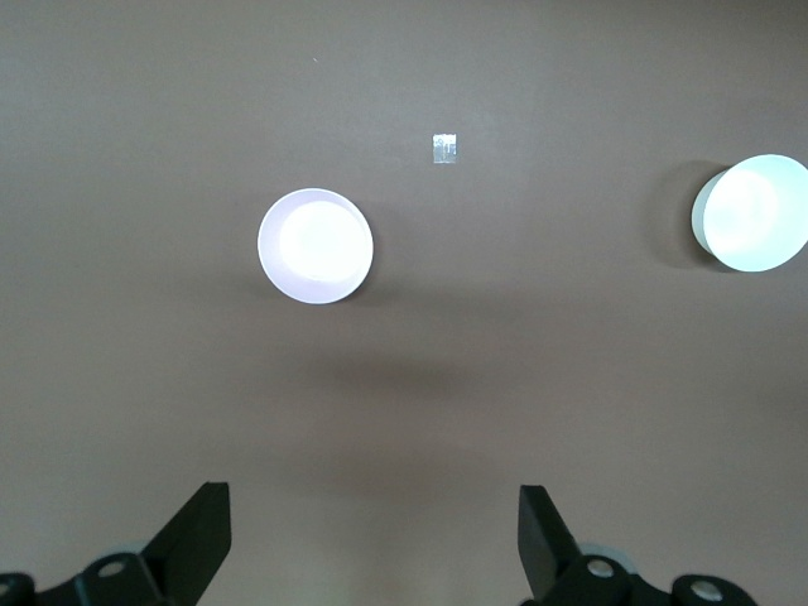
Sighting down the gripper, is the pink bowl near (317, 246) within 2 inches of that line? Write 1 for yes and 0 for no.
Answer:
0
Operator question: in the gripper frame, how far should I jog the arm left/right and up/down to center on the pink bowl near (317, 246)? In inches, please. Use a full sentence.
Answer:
The in-plane displacement from the gripper axis to the pink bowl near (317, 246) amounts to 3.6 inches left and 3.8 inches up.
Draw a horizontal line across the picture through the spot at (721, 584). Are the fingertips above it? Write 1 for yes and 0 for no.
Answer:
1.
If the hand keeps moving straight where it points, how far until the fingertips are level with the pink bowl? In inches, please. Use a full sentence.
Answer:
Measured along the approach axis, the fingertips are short of the pink bowl by 15.6 inches.
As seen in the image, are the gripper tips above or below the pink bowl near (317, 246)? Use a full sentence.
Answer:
In the image, the gripper tips are below the pink bowl near (317, 246).
